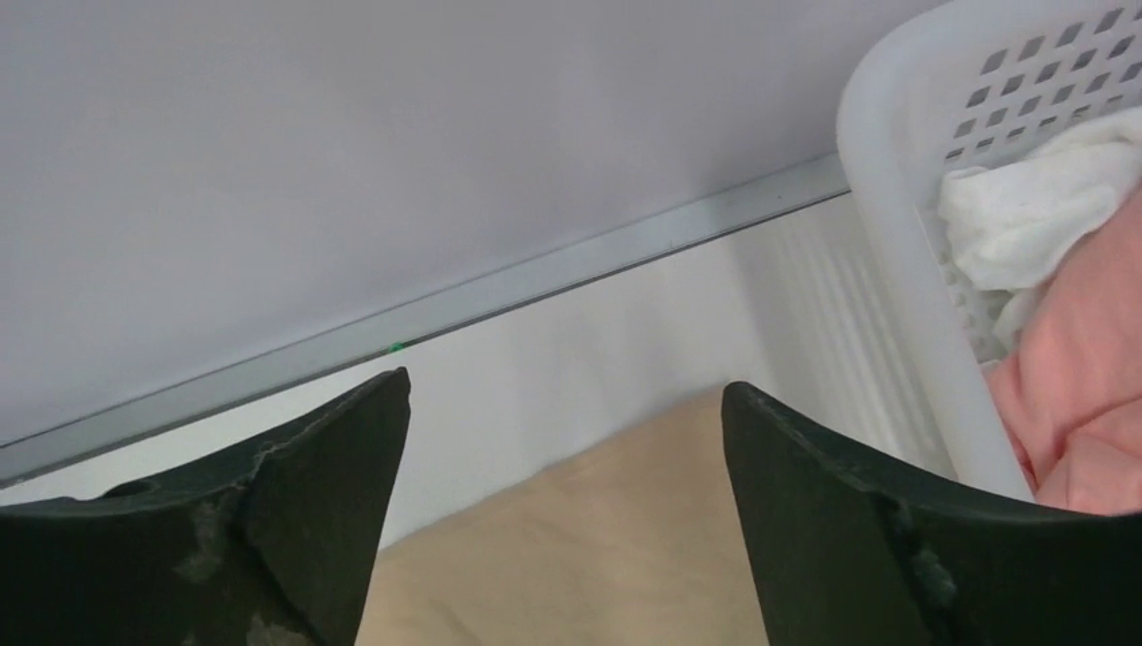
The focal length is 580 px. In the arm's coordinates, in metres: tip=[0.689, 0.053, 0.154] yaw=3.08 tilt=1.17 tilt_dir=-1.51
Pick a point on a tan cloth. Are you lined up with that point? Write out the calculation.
Tan cloth: pixel (593, 557)
Spot straight below the gripper: (643, 434)
Offset right in the image ≈ -0.025 m
Offset up in the image ≈ -0.055 m
Image right, in the arm's axes = (cos(yaw), sin(yaw)) = (cos(3.08), sin(3.08)) = (-0.998, 0.062)
Image up, in the arm's axes = (-sin(yaw), cos(yaw)) = (-0.062, -0.998)
Move = offset right · image right + offset up · image up = -0.025 · (-0.998, 0.062) + (-0.055) · (-0.062, -0.998) = (0.028, 0.053) m
New position = tip + move = (0.689, 0.053) + (0.028, 0.053) = (0.717, 0.106) m
Distance to move = √(0.028² + 0.053²) = 0.060 m
Lined up (within 0.02 m)? 0.060 ≥ 0.02, so no
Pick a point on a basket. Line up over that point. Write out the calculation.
Basket: pixel (993, 73)
Spot straight below the gripper: (643, 434)
Offset right in the image ≈ 0.124 m
Offset up in the image ≈ 0.097 m
Image right, in the arm's axes = (cos(yaw), sin(yaw)) = (cos(3.08), sin(3.08)) = (-0.998, 0.062)
Image up, in the arm's axes = (-sin(yaw), cos(yaw)) = (-0.062, -0.998)
Move = offset right · image right + offset up · image up = 0.124 · (-0.998, 0.062) + 0.097 · (-0.062, -0.998) = (-0.130, -0.089) m
New position = tip + move = (0.689, 0.053) + (-0.130, -0.089) = (0.559, -0.036) m
Distance to move = √((-0.130)² + (-0.089)²) = 0.158 m
Lined up to begin with (within 0.02 m)? 0.158 ≥ 0.02, so no
